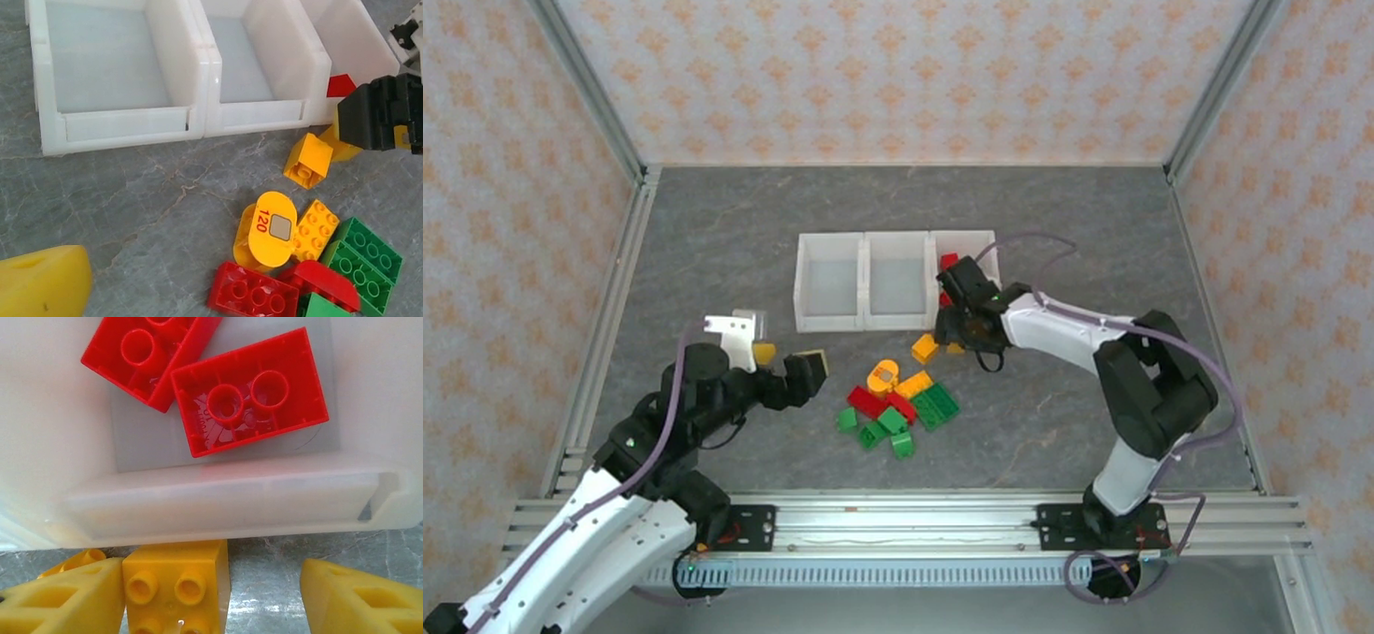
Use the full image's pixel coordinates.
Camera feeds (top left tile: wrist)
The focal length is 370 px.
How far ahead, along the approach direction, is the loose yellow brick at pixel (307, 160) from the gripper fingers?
23.2 centimeters
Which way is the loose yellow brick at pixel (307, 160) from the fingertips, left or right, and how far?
right by 3.8 centimeters
